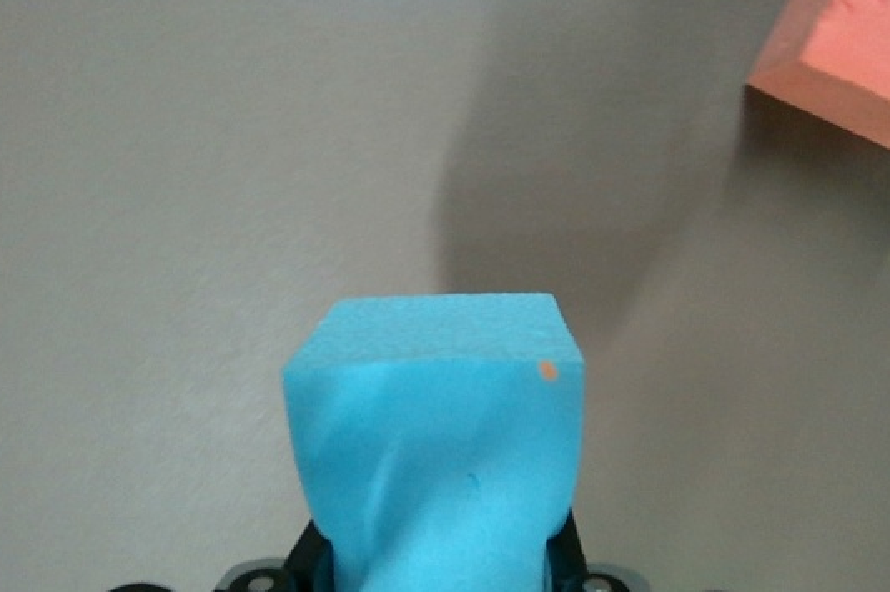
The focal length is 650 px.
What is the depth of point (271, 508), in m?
0.258
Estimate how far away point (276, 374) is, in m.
0.241
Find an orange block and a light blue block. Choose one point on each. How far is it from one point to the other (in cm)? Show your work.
Orange block: at (889, 44), depth: about 15.2 cm
Light blue block: at (435, 404), depth: about 12.0 cm
Gap in the image plane: about 13.2 cm
Depth gap = 15.2 - 12.0 = 3.2 cm
Total distance = sqrt(gap in the image plane^2 + depth gap^2) = sqrt(13.2^2 + 3.2^2) = 13.6 cm
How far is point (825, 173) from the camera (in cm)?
22.1
